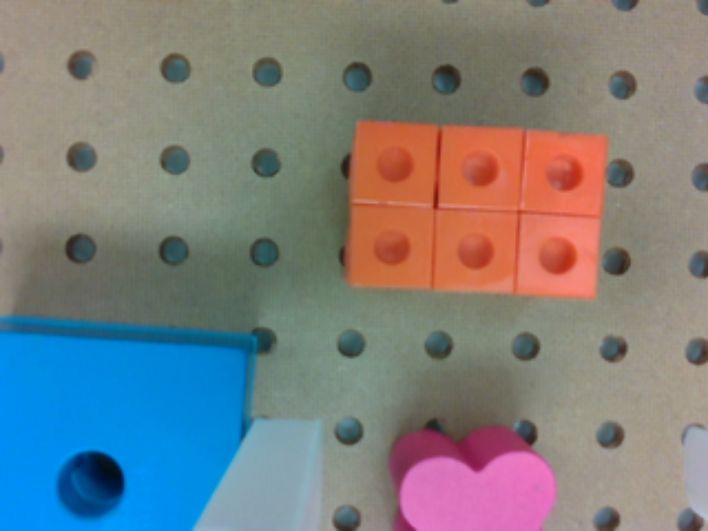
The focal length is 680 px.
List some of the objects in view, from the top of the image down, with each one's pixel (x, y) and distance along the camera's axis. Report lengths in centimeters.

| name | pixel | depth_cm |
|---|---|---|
| orange cube | [390, 162] | 15.5 |
| orange cube | [481, 169] | 15.6 |
| orange cube | [565, 173] | 15.7 |
| orange cube | [386, 246] | 15.5 |
| orange cube | [474, 251] | 15.6 |
| orange cube | [556, 255] | 15.7 |
| blue box | [105, 428] | 15.9 |
| pink heart block | [487, 481] | 16.7 |

